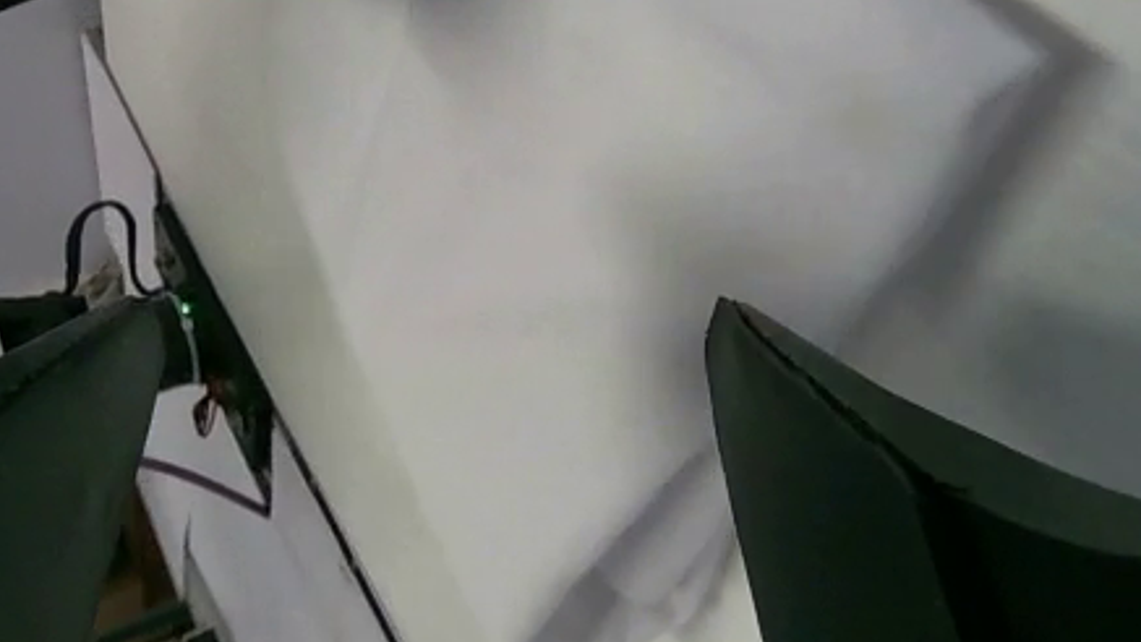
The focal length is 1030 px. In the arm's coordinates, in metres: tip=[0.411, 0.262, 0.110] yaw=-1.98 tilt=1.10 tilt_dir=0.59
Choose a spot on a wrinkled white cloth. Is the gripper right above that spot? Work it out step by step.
Wrinkled white cloth: pixel (612, 74)
Going straight down, the gripper lands at: (855, 204)
Gap right in the picture ≈ -0.074 m
Gap up in the picture ≈ 0.008 m
Picture right, in the arm's axes = (cos(yaw), sin(yaw)) = (cos(-1.98), sin(-1.98)) = (-0.398, -0.917)
Picture up, in the arm's axes = (-sin(yaw), cos(yaw)) = (0.917, -0.398)
Move = gap right × picture right + gap up × picture up = -0.074 × (-0.398, -0.917) + 0.008 × (0.917, -0.398) = (0.037, 0.065) m
Target = tip + move = (0.411, 0.262) + (0.037, 0.065) = (0.448, 0.327) m
Length of the move = √(0.037² + 0.065²) = 0.075 m
Lined up (within 0.02 m)? 0.075 ≥ 0.02, so no
